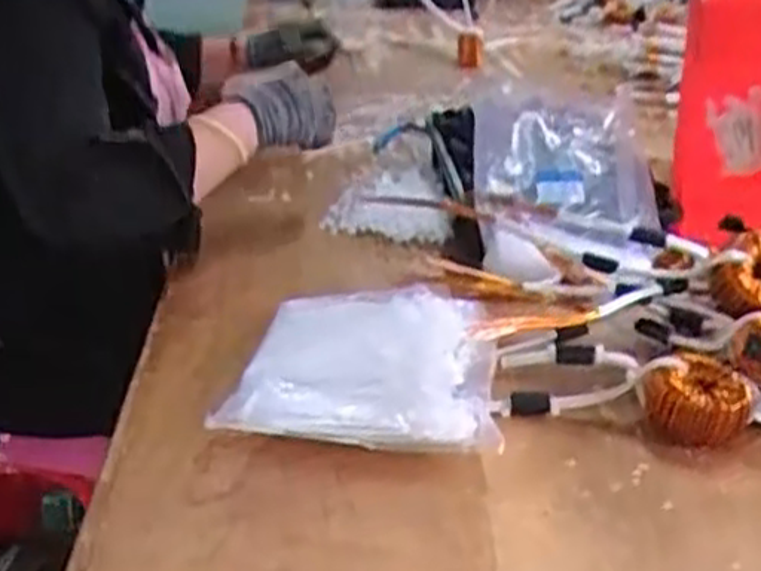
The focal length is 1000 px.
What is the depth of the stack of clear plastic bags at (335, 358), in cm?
82.3
